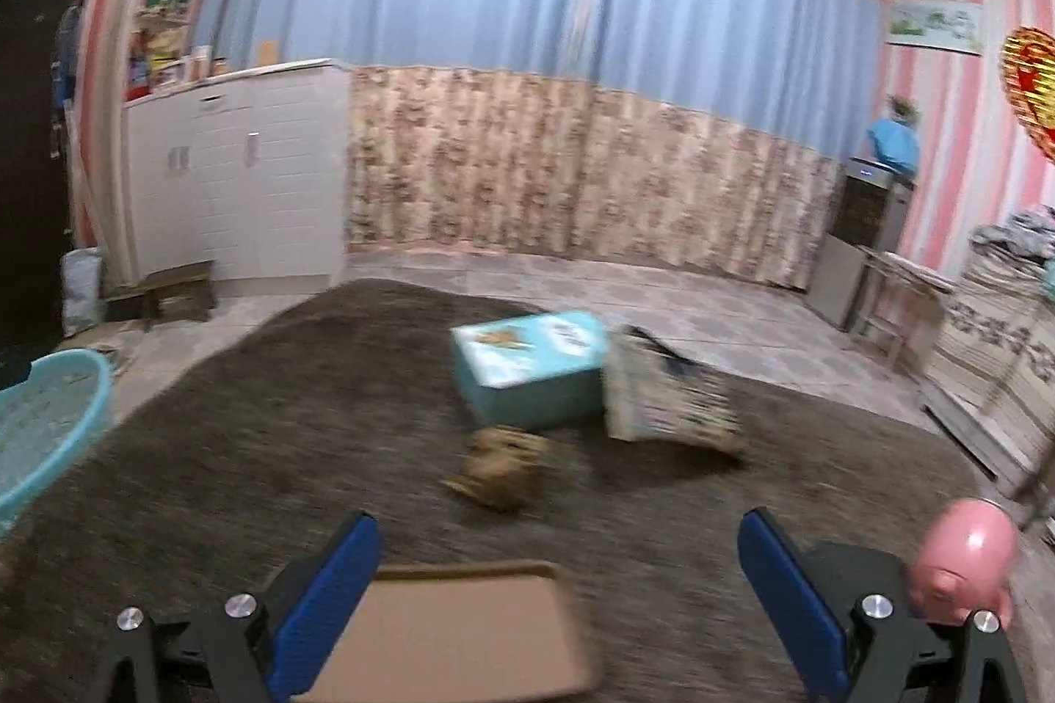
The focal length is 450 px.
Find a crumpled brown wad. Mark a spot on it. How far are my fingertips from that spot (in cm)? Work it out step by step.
Where the fingertips would meet: pixel (559, 507), depth: about 12.9 cm
Crumpled brown wad: pixel (501, 460), depth: about 23.6 cm
Forward = object depth - fingertip depth = 23.6 - 12.9 = 10.7 cm
Right of the fingertips: about -3.0 cm
Down from the fingertips: about 0.4 cm
Straight-line distance = sqrt(forward^2 + right^2 + down^2) = sqrt(10.7^2 + (-3.0)^2 + 0.4^2) = 11.1 cm
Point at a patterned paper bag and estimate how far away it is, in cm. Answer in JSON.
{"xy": [666, 398], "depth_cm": 29.0}
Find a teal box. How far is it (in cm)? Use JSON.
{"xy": [530, 368], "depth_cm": 29.4}
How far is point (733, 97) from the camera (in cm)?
197.0
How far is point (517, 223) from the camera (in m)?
2.22
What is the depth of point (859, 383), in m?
1.71
